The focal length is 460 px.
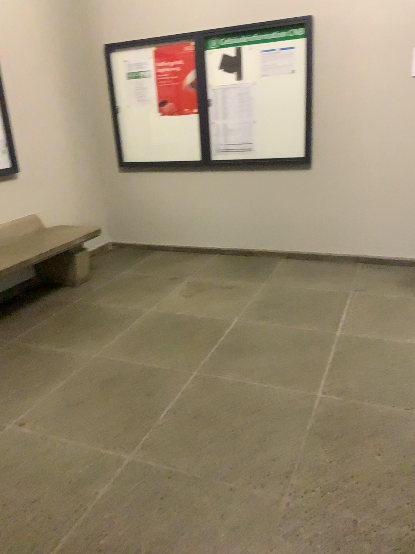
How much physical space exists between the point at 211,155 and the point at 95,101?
4.42ft

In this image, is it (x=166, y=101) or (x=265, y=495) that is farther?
(x=166, y=101)

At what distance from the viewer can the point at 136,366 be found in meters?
2.67

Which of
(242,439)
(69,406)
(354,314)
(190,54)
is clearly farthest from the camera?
(190,54)

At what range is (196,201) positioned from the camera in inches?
178

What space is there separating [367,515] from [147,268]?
9.97 ft

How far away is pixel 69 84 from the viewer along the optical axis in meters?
4.34

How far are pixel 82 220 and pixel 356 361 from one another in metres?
3.15

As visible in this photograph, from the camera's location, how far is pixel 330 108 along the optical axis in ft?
12.4

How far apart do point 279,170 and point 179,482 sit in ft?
9.81

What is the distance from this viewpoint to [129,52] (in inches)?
169

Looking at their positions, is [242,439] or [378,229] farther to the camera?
[378,229]

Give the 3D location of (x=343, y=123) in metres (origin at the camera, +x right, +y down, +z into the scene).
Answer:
(1.13, -1.21, 3.78)

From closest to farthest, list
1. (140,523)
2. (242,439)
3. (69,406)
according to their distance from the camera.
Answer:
(140,523) < (242,439) < (69,406)

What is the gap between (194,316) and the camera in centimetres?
325

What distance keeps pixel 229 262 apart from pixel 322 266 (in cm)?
85

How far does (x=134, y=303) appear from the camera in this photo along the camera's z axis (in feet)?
11.7

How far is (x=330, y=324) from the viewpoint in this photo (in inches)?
118

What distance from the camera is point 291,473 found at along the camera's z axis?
181 cm

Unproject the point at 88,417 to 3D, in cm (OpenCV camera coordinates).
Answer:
(-57, 71, 223)

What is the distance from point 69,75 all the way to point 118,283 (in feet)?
6.72

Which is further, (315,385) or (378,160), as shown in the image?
(378,160)

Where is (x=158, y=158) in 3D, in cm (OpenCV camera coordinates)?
(-48, -111, 454)
